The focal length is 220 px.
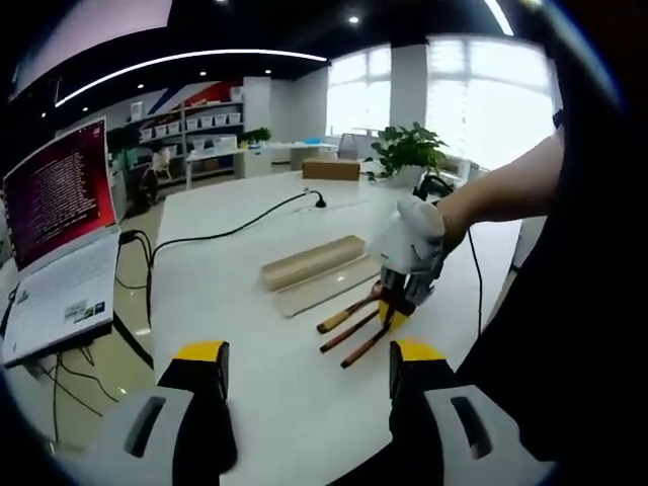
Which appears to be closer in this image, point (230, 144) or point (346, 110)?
point (230, 144)

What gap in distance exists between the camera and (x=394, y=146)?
0.96m

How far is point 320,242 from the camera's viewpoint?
479 mm

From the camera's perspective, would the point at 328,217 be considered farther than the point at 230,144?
No

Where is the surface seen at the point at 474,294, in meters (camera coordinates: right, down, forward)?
(0.295, 0.091, 0.328)

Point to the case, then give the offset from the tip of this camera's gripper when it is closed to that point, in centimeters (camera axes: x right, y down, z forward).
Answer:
(312, 261), offset (-1.2, -2.2, 27.5)

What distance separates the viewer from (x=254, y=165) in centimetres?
295.7

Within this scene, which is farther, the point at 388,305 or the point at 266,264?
the point at 266,264

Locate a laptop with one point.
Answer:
(56, 253)

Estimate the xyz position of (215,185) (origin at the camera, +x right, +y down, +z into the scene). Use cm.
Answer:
(-50.8, -29.4, 92.9)

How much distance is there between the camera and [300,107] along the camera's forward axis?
13.804 feet

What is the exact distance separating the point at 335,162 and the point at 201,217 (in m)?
0.66

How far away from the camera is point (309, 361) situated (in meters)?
0.24

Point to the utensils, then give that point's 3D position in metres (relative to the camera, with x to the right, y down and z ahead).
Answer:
[349, 328], at (0.041, 0.113, 0.282)

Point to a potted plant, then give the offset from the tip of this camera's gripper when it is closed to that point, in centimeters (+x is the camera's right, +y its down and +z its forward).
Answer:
(404, 147), offset (42.1, -54.3, 80.8)

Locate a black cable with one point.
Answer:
(236, 230)

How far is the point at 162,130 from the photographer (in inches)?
118.66

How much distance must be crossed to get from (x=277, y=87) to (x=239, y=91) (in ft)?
2.96

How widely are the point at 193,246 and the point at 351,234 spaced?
0.39 m

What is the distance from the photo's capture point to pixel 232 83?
3.36m

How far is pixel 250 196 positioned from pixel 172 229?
31.7 cm

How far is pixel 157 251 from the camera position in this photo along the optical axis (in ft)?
1.44
